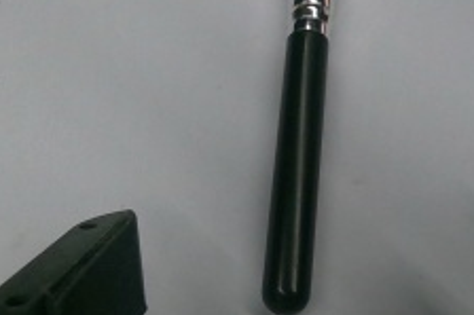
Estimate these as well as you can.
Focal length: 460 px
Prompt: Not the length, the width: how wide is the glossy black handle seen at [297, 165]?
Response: Roughly 0.4 in

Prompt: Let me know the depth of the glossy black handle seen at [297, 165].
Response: Roughly 4.5 in

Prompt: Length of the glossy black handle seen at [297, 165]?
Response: Roughly 2.9 in

